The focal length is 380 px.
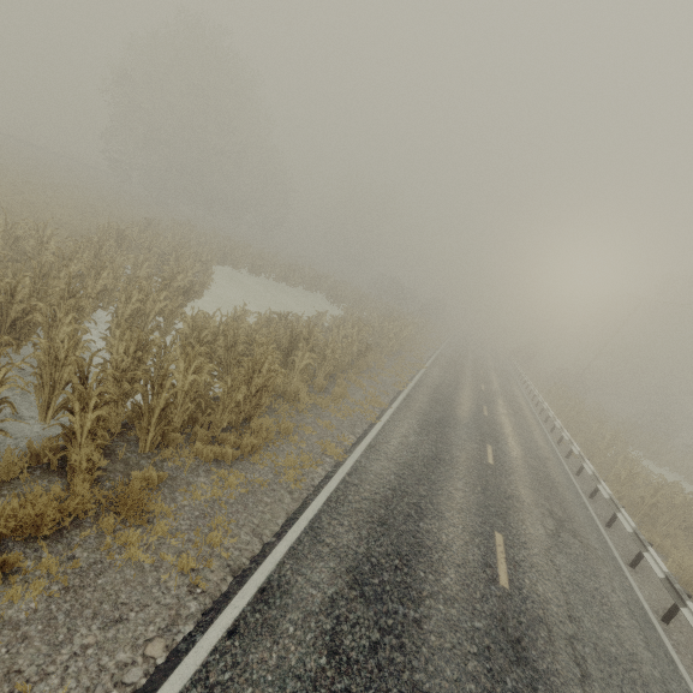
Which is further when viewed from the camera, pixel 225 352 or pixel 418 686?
pixel 225 352

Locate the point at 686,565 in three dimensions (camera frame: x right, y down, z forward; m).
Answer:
(10.19, 6.58, 11.73)

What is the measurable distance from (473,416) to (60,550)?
1552 cm

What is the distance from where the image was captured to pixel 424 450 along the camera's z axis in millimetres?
11336

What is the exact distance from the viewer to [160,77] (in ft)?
112

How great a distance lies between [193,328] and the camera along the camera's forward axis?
10.1 m

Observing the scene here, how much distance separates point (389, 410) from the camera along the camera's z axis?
534 inches

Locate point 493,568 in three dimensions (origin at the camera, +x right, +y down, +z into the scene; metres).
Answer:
(2.81, 4.28, 7.41)

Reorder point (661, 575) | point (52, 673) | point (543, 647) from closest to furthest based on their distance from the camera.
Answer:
point (52, 673) < point (543, 647) < point (661, 575)

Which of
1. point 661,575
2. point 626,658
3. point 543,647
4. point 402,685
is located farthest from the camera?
point 661,575

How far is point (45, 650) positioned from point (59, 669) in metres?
0.25

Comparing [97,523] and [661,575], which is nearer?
[97,523]

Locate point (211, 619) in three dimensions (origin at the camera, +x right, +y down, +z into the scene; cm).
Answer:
(-158, 320, 444)

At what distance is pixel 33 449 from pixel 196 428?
8.63ft

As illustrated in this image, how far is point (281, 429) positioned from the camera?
904 cm

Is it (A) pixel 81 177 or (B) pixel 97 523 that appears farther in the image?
(A) pixel 81 177

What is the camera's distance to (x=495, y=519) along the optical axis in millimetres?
9247

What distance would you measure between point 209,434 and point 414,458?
5663mm

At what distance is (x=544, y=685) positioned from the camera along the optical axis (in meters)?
5.44

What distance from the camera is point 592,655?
254 inches
